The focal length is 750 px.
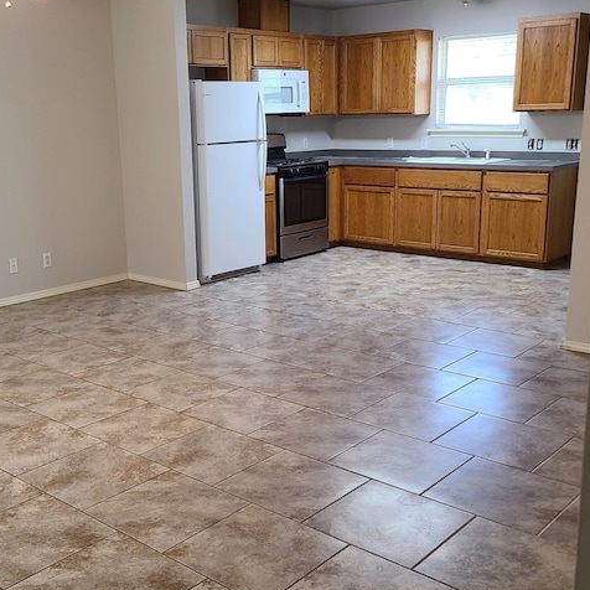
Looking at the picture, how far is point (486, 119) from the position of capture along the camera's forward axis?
7.58 m

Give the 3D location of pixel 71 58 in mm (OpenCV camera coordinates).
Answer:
(-1774, -1872, 5884)

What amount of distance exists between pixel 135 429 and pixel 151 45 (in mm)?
3600

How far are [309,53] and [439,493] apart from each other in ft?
19.0

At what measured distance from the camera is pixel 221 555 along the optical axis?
243 centimetres

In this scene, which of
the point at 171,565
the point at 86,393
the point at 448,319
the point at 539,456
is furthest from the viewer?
the point at 448,319

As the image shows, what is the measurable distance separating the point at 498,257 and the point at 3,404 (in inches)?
187

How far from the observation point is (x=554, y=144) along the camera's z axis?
714cm

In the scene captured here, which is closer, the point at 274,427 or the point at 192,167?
the point at 274,427

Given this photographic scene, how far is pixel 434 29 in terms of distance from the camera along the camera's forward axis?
25.2 feet

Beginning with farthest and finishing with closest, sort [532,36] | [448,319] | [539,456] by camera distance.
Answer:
[532,36], [448,319], [539,456]

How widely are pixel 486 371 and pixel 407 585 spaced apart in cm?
210

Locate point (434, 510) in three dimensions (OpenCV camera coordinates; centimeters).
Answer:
(50, 78, 271)

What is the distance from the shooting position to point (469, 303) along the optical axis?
18.7ft

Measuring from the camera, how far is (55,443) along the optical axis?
3.30m

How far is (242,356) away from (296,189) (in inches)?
122

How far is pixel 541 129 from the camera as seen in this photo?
7.18 m

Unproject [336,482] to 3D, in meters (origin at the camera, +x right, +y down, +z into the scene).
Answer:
(0.16, 0.73, 2.91)

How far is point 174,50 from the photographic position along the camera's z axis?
5766mm

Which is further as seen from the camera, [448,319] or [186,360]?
[448,319]

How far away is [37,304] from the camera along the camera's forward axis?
580cm

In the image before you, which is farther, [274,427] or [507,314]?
[507,314]

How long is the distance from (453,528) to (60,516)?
4.60 ft
